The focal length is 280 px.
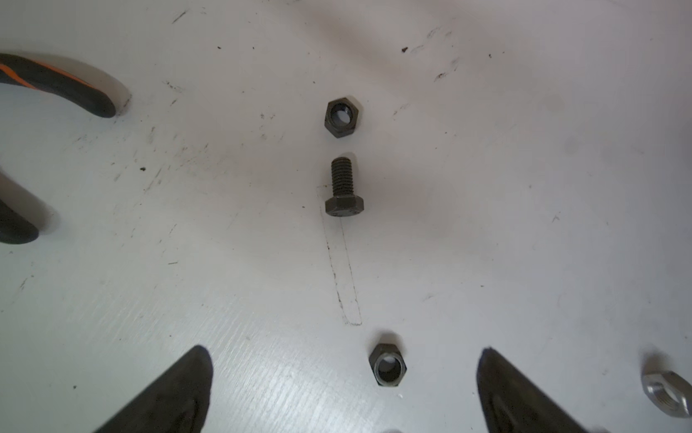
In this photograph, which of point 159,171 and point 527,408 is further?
point 159,171

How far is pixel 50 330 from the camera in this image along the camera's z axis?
170 millimetres

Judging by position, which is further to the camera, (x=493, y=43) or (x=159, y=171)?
(x=493, y=43)

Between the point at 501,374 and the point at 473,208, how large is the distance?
0.435 feet

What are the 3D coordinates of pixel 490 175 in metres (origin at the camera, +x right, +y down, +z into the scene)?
(0.103, -0.028, 0.199)

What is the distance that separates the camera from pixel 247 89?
184 mm

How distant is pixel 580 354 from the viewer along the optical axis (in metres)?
0.202

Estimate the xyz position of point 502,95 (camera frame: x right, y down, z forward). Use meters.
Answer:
(0.115, -0.083, 0.202)

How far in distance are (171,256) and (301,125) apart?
0.377 ft

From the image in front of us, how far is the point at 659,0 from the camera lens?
0.713 feet

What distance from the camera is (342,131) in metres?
0.180

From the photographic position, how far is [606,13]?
0.697ft

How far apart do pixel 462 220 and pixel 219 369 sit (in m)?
0.185

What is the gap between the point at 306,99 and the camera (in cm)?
18.8

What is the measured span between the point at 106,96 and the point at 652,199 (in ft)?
1.257

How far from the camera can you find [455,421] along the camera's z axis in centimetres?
19.2

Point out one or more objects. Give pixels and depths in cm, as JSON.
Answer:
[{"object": "white table", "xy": [507, 174], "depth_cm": 20.0}, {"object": "silver nut", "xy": [670, 394], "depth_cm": 19.0}, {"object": "black nut", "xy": [387, 365], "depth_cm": 18.6}]

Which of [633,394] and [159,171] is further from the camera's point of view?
[633,394]
